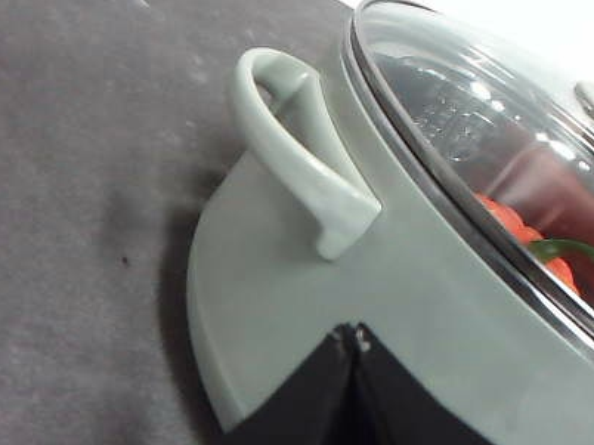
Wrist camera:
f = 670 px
The surface at (271, 79) appears at a camera distance of 22.7 centimetres.
The vector from the surface at (387, 93) to the surface at (571, 325) has a length of 8.8 centimetres.
Relative to the surface at (254, 119), the surface at (22, 442) is further back by 3.1 centimetres.
The surface at (476, 386) is at a depth of 17.6 centimetres.
Looking through the camera, the surface at (387, 93) is about 20.5 centimetres away.
The distance between the lens and the surface at (571, 325) is 16.4 centimetres.
